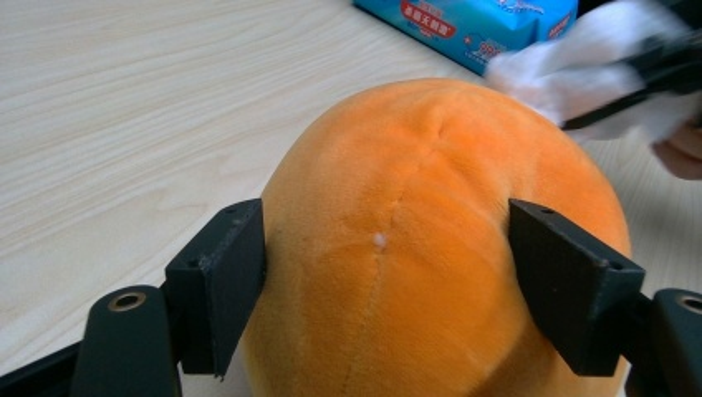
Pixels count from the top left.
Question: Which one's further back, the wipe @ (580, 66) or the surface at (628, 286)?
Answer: wipe @ (580, 66)

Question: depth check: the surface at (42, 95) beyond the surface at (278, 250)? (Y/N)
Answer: Y.

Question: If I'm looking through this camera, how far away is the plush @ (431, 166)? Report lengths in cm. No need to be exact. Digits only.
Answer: 9

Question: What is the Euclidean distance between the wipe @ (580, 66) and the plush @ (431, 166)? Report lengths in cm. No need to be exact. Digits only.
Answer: 7

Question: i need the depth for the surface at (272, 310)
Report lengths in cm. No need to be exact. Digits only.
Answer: 9

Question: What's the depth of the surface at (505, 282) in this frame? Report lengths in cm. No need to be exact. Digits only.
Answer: 8

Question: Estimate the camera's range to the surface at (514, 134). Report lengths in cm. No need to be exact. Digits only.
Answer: 10

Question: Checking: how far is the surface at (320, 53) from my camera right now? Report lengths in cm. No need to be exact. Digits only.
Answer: 30

